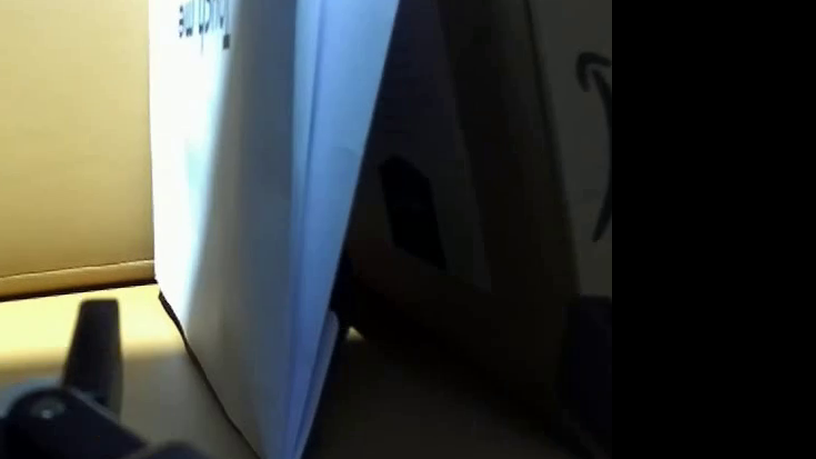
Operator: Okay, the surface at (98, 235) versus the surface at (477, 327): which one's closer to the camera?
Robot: the surface at (477, 327)
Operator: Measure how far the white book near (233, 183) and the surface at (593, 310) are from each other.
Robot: around 0.121 meters
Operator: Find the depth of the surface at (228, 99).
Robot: around 0.252 meters
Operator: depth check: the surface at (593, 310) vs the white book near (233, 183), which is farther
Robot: the white book near (233, 183)
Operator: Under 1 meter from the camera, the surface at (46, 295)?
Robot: yes
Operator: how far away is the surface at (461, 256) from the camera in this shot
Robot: around 0.283 meters
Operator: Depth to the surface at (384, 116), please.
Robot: around 0.315 meters
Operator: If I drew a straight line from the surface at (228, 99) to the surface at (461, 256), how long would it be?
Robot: around 0.095 meters
